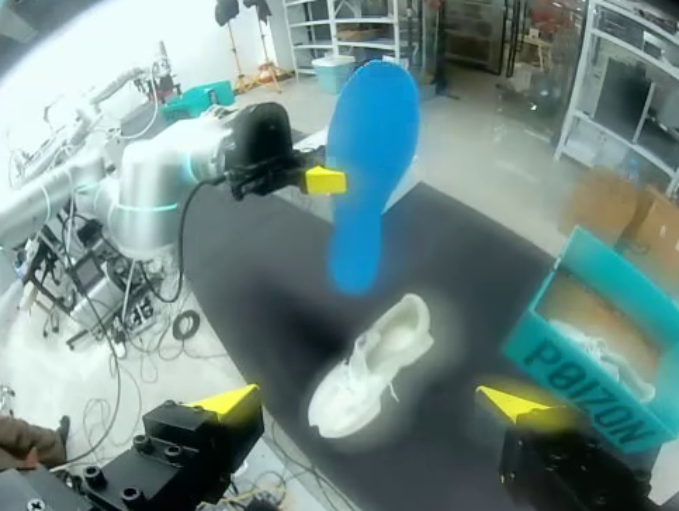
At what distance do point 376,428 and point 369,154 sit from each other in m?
0.433

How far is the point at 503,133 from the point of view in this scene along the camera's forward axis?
2.565m

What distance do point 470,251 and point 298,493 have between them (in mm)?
1045

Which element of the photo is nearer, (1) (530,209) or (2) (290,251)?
(2) (290,251)

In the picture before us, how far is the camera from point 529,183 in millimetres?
1997

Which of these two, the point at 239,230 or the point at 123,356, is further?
the point at 123,356

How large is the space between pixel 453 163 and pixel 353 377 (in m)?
2.264

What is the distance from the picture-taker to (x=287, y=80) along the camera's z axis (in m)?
4.549

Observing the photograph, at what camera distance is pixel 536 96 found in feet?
8.977

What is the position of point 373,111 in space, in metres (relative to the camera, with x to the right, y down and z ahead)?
(0.026, -0.122, 0.231)

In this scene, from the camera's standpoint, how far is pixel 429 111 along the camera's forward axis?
2.978m

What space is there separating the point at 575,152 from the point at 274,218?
273.0 cm

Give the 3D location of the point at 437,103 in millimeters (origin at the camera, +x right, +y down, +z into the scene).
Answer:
(1130, -1876, 3134)

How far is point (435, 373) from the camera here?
493 millimetres

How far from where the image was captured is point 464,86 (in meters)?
3.554

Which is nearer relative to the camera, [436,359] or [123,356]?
[436,359]

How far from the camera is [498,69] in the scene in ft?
13.165
